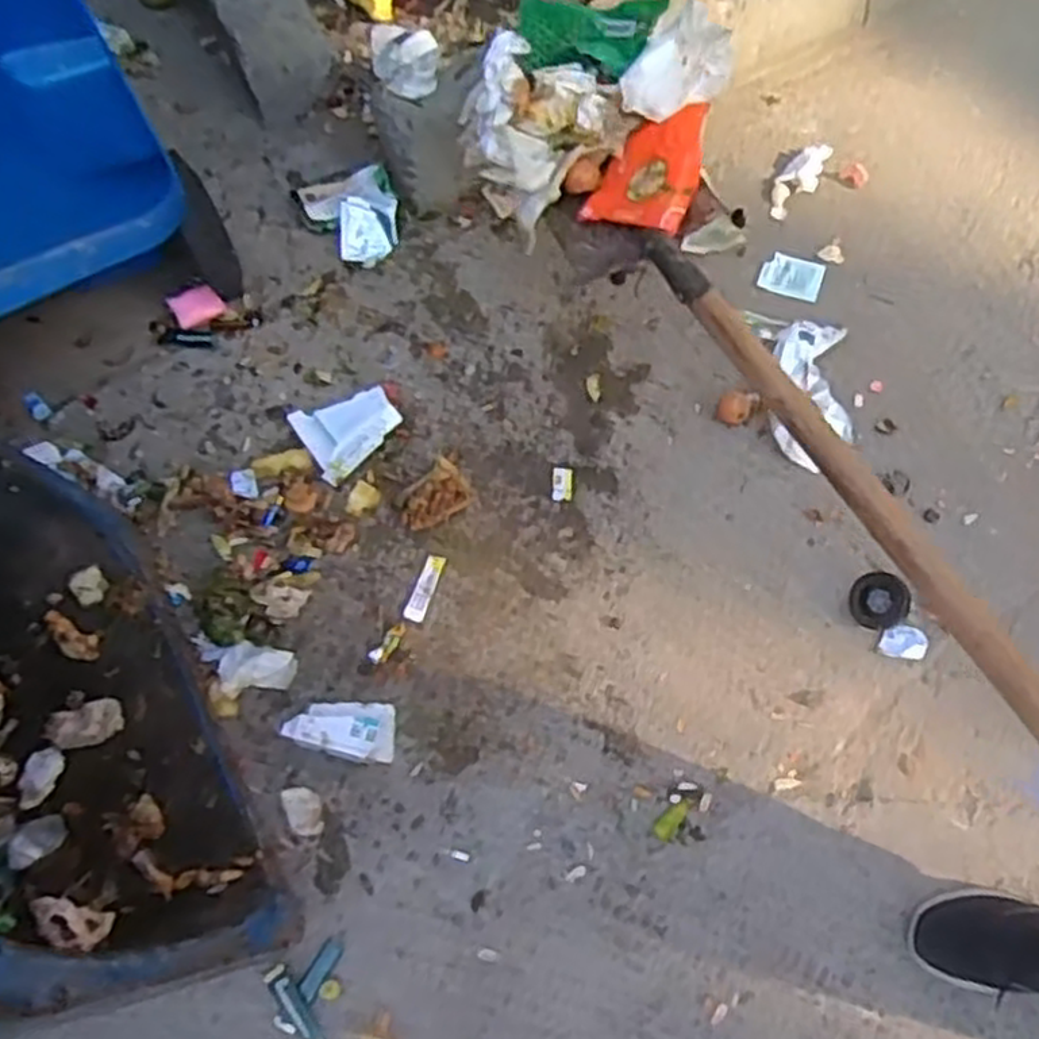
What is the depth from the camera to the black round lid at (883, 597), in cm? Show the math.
Opposite edges: (847, 599), (912, 599)
Real size across the line of sight ≈ 8.0 cm
Size in the image = 912 - 847 = 65 px
Focal length ≈ 960 px
Distance from the camera = focal length * real size / size in the image = 960 * 8.0 / 65 = 118.2 cm
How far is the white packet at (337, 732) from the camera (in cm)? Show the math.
Opposite edges: (280, 730), (395, 734)
Real size across the line of sight ≈ 13.8 cm
Size in the image = sqrt((395 - 280)^2 + (734 - 730)^2) = 115 px
Distance from the camera = focal length * real size / size in the image = 960 * 13.8 / 115 = 115.2 cm
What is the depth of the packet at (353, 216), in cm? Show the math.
Opposite edges: (340, 178), (369, 267)
Real size across the line of sight ≈ 13.5 cm
Size in the image = sqrt((369 - 340)^2 + (267 - 178)^2) = 94 px
Distance from the camera = focal length * real size / size in the image = 960 * 13.5 / 94 = 137.9 cm
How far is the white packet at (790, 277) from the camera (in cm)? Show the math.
Opposite edges: (759, 269), (822, 285)
Real size across the line of sight ≈ 9.3 cm
Size in the image = sqrt((822 - 759)^2 + (285 - 269)^2) = 65 px
Distance from the camera = focal length * real size / size in the image = 960 * 9.3 / 65 = 137.4 cm
